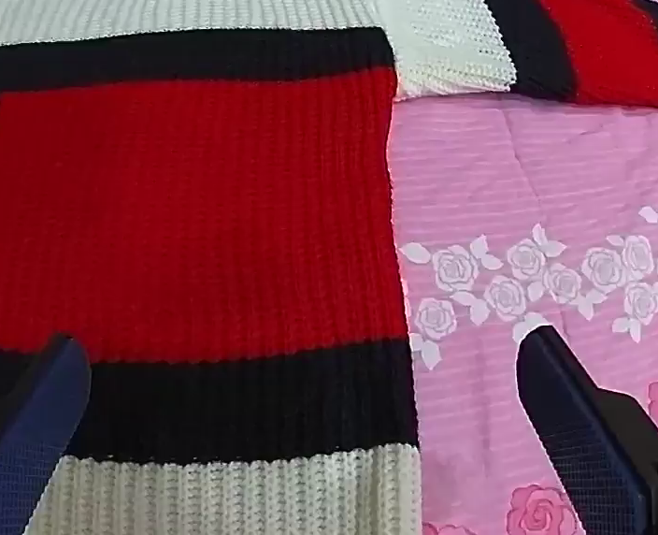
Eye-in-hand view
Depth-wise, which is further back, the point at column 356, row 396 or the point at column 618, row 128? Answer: point at column 618, row 128
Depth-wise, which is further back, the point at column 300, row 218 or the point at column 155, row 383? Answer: point at column 300, row 218
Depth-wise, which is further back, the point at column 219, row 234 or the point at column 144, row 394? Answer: point at column 219, row 234
